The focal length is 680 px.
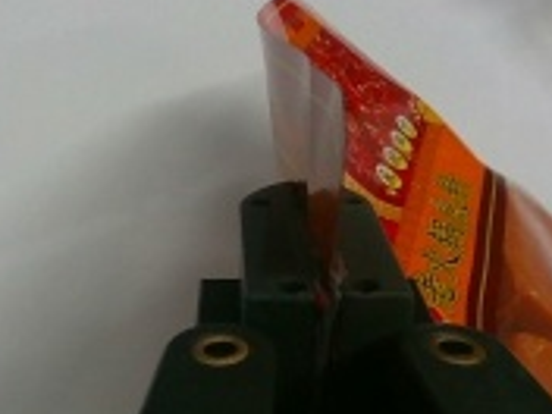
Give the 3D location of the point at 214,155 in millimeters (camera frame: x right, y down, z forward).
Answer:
(-24, -20, 263)

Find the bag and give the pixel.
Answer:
[544,299]

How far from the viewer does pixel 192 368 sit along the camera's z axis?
69 millimetres

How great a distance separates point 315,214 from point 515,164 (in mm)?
222

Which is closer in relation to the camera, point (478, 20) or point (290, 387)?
point (290, 387)

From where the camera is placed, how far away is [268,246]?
93 millimetres

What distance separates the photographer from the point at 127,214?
235 millimetres

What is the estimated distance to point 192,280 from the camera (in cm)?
22.4

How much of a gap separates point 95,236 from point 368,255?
15.6 cm

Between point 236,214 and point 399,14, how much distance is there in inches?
6.59

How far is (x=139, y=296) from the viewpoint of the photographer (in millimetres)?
216

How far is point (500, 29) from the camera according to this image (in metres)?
0.367

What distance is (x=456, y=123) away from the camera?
30.8cm

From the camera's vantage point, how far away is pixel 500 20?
373mm

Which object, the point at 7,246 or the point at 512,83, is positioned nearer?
the point at 7,246

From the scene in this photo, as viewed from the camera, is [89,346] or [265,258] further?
[89,346]

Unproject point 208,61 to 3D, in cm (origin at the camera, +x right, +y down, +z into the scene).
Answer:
(-3.0, -6.3, 29.7)
